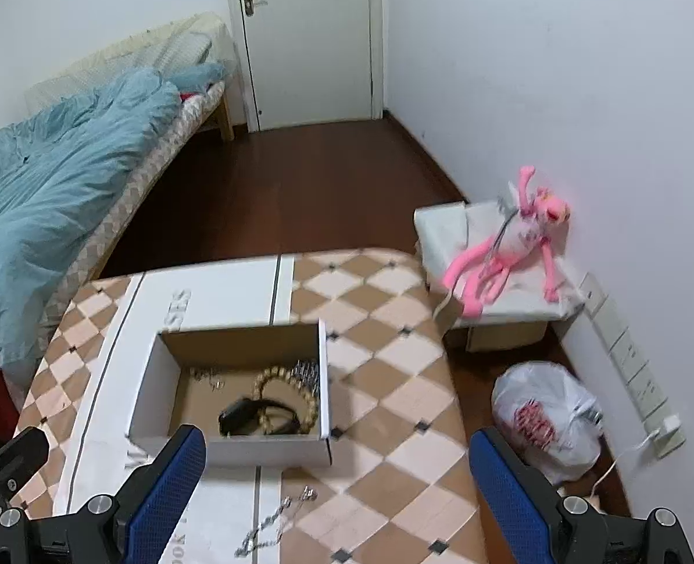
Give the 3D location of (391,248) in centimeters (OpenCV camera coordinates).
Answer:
(15.7, -12.0, 126.4)

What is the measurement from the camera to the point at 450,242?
3.088 feet

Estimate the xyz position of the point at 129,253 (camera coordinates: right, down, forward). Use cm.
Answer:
(-91.3, -14.7, 131.8)

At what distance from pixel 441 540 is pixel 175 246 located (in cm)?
138.6

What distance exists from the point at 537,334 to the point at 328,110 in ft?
6.755

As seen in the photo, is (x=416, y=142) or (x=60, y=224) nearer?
(x=60, y=224)

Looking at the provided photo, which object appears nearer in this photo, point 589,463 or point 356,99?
point 589,463

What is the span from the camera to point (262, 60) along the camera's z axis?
6.388ft

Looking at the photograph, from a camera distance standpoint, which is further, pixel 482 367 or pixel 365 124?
pixel 365 124

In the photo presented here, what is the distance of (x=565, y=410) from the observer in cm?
58.4

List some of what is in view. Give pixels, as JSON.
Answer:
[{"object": "chain", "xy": [275, 521]}]

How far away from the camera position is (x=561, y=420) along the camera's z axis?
1.850 ft

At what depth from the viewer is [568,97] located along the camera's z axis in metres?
0.636

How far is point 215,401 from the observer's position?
34.6 centimetres

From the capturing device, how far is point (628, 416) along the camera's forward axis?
1.799 ft

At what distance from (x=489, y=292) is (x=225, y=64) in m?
1.993

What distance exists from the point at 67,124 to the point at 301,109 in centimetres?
149.5

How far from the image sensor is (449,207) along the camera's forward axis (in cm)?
101.8
